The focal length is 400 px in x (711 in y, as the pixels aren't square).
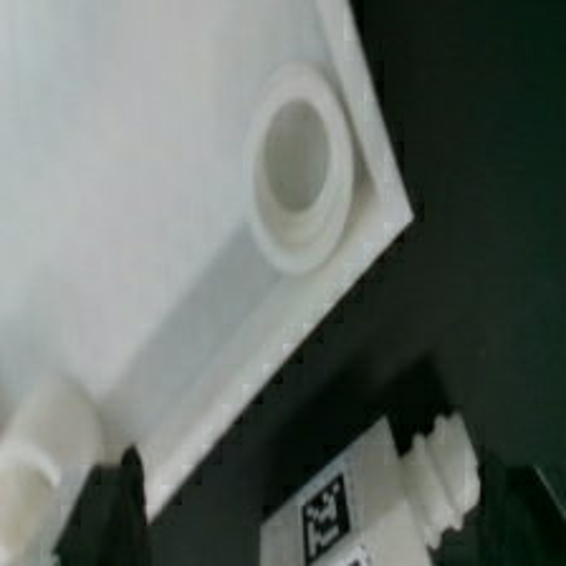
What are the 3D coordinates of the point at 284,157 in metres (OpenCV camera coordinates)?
(-0.001, -0.024, 0.140)

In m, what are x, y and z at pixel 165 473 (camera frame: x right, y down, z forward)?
(-0.042, 0.038, 0.138)

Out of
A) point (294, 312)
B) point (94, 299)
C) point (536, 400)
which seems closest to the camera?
point (294, 312)

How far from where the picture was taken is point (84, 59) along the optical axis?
0.13 meters

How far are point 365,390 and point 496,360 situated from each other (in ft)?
0.18

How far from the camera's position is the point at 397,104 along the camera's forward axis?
0.14 meters

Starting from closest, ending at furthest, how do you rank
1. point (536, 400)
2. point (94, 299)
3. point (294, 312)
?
point (294, 312)
point (94, 299)
point (536, 400)

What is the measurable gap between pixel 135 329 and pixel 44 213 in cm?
3.9

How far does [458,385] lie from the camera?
0.17 meters

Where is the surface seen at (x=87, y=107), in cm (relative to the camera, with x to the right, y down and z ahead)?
(-6.8, -3.3, 13.7)

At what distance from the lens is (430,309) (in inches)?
6.31

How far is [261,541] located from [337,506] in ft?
0.13

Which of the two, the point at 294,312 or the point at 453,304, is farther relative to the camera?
the point at 453,304

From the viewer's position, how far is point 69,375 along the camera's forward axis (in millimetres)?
155

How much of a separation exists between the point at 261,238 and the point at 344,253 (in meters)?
0.03

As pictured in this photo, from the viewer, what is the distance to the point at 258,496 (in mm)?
175

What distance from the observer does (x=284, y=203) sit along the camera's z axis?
0.469 feet

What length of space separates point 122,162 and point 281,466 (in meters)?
0.09

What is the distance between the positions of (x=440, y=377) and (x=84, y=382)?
0.14m

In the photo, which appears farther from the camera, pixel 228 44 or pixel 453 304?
pixel 453 304

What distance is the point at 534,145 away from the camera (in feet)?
0.49

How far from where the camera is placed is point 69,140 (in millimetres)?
139

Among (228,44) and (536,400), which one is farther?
(536,400)
